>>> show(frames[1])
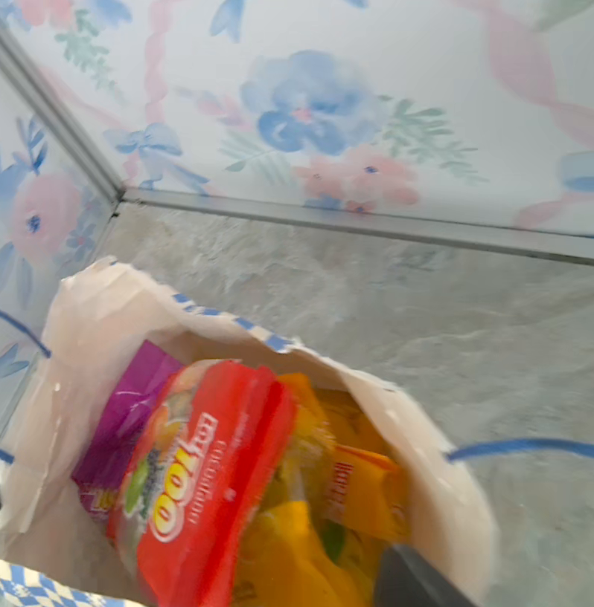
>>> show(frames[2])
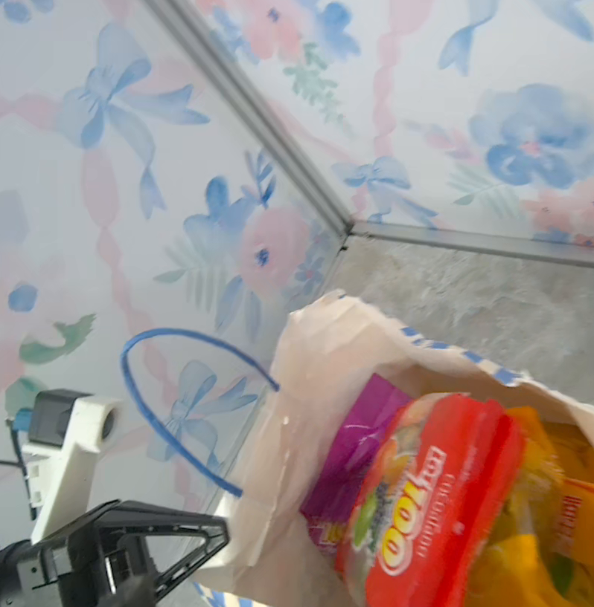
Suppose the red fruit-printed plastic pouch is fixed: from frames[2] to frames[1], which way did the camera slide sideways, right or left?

right

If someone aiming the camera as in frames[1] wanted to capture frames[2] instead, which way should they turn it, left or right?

left

